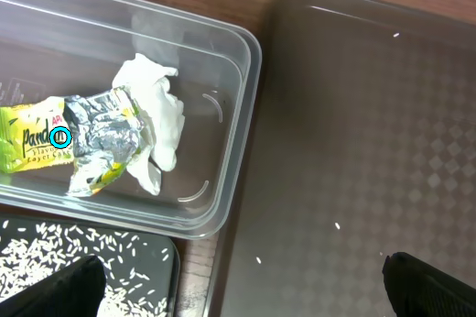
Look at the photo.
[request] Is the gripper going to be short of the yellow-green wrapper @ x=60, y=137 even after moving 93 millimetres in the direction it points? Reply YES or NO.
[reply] YES
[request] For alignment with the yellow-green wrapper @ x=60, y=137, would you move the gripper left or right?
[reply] Left
